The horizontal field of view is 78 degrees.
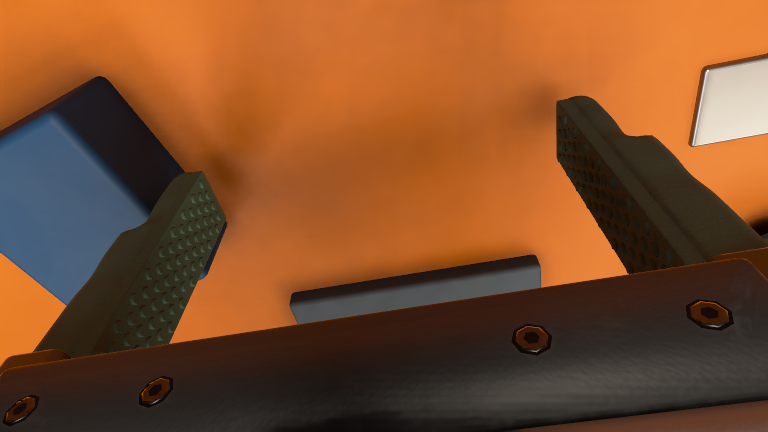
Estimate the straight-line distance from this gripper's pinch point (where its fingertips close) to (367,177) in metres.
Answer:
0.028

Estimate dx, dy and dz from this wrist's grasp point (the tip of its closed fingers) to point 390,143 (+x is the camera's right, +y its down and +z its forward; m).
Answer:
(0.004, -0.010, 0.020)

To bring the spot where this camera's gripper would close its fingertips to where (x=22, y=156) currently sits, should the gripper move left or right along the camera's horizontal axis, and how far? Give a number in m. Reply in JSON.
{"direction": "left", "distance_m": 0.103}

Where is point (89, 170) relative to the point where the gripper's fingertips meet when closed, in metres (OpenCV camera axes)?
(-0.086, 0.003, -0.011)

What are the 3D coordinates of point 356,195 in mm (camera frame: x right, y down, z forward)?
(-11, -8, 184)

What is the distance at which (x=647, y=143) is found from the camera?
0.110m

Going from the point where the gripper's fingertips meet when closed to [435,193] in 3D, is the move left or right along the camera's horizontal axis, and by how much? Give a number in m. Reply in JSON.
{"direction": "right", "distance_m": 0.022}

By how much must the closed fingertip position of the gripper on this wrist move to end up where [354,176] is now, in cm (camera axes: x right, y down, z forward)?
(-0.9, 0.2, 2.8)

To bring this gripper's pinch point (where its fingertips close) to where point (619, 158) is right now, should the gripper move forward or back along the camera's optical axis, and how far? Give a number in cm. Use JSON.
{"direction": "back", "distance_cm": 4.3}

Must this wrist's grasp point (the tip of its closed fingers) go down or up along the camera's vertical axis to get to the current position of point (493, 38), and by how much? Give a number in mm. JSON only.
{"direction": "up", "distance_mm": 39}

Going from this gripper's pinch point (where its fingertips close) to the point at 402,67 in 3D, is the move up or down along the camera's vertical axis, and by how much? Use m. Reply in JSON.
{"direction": "up", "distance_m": 0.032}

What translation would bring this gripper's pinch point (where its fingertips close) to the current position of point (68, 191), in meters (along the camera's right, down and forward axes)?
(-0.094, 0.009, -0.007)

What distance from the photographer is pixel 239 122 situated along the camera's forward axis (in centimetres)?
16.7

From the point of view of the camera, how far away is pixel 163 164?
0.168 meters

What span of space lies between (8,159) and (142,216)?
1.52 inches

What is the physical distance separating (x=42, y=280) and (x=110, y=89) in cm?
7.0

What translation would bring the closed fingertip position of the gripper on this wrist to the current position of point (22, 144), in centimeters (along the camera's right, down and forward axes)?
(-10.1, -0.4, -1.6)

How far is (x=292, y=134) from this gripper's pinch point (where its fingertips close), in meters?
0.038

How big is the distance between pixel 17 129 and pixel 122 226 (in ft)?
0.127

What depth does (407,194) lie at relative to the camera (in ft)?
0.604
